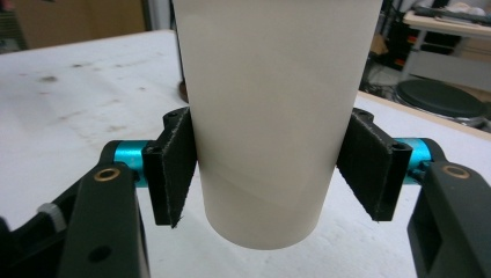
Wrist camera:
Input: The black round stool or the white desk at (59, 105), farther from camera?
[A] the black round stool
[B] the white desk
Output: A
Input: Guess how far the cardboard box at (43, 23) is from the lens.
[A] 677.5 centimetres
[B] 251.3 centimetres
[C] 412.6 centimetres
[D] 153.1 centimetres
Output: D
